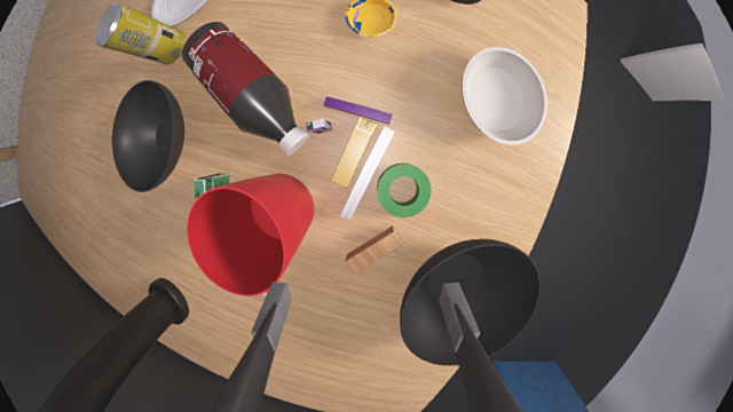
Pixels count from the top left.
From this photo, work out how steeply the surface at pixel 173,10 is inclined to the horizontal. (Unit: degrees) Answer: 1
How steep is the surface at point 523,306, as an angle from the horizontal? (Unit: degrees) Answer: 77
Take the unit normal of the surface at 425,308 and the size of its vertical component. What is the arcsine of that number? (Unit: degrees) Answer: 42
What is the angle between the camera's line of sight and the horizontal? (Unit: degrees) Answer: 76
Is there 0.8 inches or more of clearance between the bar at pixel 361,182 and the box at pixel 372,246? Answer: Yes
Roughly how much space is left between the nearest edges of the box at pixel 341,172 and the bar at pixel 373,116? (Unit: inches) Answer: 0.2
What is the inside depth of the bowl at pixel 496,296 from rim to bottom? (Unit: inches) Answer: 3.0
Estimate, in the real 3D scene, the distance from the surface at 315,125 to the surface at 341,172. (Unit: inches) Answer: 2.0
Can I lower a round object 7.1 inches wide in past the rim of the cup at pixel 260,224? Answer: No
